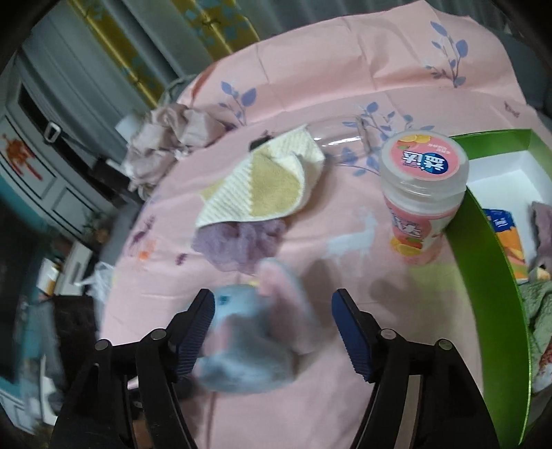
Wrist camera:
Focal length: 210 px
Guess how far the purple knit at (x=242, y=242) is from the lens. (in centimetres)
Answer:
About 20.9 cm.
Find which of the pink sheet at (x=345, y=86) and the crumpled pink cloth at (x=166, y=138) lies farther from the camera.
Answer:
The crumpled pink cloth.
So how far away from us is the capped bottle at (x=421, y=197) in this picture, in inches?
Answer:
About 3.8 in.
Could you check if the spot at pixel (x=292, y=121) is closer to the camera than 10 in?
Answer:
No.
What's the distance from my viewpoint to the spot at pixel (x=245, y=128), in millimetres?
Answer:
About 476 mm.
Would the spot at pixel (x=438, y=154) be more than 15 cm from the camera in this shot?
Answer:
No.
